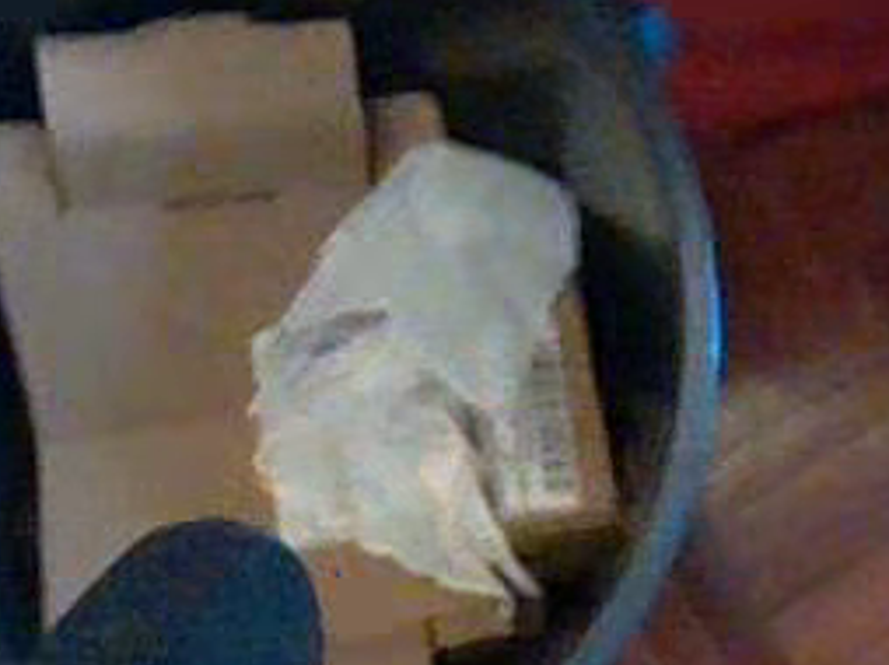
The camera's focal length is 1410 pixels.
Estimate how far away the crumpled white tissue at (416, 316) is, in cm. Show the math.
Physical size: about 14.9 cm
Opposite edges: (379, 558), (444, 143)
Apparent size = sqrt((444 - 379)^2 + (558 - 143)^2) = 420 px
Depth = focal length * physical size / apparent size = 1410 * 14.9 / 420 = 50.0 cm
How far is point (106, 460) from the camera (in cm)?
51.9
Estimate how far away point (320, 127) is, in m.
0.486
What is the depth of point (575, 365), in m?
0.494
